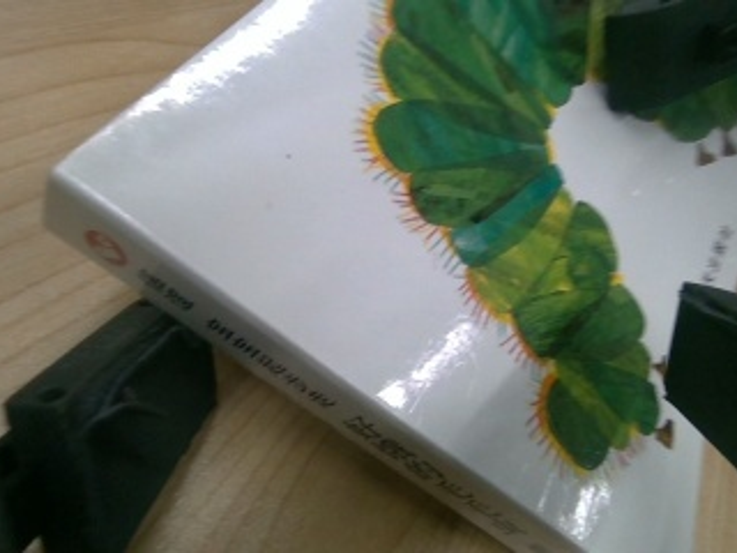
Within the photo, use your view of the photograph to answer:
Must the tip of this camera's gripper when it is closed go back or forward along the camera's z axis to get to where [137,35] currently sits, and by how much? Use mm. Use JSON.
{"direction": "forward", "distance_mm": 33}

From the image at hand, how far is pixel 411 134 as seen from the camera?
0.300 feet

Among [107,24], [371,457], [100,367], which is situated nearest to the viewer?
[100,367]

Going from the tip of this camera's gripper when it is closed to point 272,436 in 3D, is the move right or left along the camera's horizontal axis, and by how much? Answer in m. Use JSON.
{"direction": "left", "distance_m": 0.033}

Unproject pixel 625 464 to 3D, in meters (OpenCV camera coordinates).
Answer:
(0.049, 0.036, 0.094)

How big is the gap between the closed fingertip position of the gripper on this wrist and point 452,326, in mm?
29

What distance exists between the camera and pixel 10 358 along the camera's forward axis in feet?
0.300

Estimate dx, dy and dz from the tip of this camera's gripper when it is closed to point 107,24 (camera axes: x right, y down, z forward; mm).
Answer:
(-89, -80, 32)

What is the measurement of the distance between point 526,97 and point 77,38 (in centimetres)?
12.0

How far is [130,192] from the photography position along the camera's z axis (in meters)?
0.071

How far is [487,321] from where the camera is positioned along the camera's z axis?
88 millimetres

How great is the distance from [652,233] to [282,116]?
8.9 cm

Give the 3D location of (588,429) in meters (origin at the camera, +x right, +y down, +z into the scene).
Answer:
(0.041, 0.029, 0.092)

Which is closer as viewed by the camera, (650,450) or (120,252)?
(120,252)

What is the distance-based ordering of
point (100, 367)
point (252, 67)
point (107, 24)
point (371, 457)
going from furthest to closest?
point (107, 24) → point (371, 457) → point (252, 67) → point (100, 367)

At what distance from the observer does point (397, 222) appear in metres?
0.085

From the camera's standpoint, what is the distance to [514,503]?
8.1 centimetres

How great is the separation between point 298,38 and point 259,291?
4.6 centimetres

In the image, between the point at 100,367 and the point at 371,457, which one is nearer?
the point at 100,367

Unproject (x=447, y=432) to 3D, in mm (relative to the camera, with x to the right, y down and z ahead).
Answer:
(13, 25, 79)

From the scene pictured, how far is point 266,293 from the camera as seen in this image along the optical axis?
7.5cm

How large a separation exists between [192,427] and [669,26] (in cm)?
11.0

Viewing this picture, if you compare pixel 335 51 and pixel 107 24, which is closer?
pixel 335 51

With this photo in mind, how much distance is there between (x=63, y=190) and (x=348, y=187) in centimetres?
4.1

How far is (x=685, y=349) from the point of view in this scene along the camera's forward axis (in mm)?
90

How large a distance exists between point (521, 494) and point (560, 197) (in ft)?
0.189

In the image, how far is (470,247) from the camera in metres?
0.090
